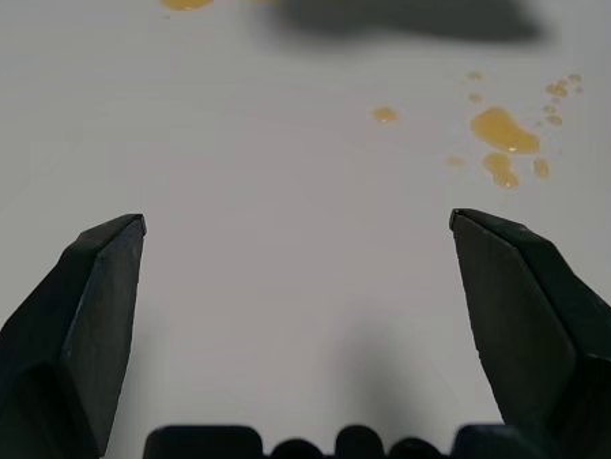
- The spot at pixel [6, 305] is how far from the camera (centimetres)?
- Approximately 17.3 cm.
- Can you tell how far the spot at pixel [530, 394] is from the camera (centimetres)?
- 9.3 cm, roughly.
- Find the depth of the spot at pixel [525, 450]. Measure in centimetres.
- 6.4 cm.
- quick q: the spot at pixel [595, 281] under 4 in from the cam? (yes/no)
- No.
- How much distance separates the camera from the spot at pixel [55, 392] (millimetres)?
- Depth: 76 mm.
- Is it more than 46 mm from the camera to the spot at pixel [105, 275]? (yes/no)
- Yes.
